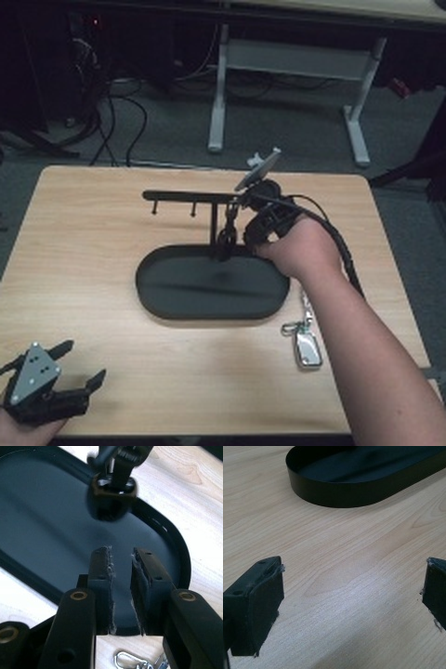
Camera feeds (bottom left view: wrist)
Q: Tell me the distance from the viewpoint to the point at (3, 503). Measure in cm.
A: 25.4 cm
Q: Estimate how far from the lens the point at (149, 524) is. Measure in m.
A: 0.262 m
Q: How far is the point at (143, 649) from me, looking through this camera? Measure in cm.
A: 25.9 cm
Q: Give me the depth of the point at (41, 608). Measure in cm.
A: 25.4 cm
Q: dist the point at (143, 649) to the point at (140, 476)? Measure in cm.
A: 22.6 cm
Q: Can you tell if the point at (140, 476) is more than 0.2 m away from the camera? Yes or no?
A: Yes
